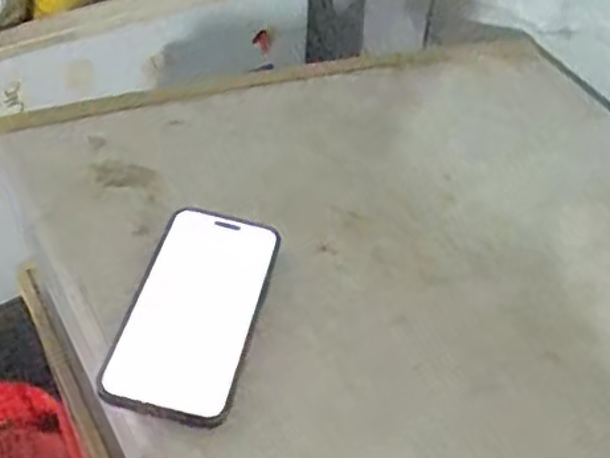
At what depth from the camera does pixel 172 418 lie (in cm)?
46.1

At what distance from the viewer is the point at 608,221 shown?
0.675m

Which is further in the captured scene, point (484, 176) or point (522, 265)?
point (484, 176)

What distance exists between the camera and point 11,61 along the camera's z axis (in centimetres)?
95.3

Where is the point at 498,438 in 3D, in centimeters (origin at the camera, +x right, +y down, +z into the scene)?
(12.0, 13.0, 49.3)

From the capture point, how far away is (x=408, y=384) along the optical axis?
20.25 inches

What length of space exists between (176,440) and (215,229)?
161mm

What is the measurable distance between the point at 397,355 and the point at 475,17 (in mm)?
670

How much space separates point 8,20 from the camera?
3.230 feet

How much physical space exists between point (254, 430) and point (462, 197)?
0.297m

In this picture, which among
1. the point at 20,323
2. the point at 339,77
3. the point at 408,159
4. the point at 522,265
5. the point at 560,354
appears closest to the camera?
the point at 560,354

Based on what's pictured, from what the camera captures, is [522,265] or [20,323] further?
[20,323]

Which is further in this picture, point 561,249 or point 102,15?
point 102,15

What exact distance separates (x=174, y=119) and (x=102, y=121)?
55 millimetres

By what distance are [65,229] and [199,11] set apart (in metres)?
0.559

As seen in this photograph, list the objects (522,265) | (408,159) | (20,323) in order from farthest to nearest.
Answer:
1. (20,323)
2. (408,159)
3. (522,265)

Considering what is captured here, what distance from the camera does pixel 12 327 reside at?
1212 mm

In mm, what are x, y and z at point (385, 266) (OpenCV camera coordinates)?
(60, 28, 593)

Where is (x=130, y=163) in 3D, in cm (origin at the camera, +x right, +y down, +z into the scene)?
(-13.0, -4.9, 60.1)

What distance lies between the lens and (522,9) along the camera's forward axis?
3.299 feet

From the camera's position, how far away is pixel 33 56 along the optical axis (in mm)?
962

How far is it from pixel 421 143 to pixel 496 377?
253 mm

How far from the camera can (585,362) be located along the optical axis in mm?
550
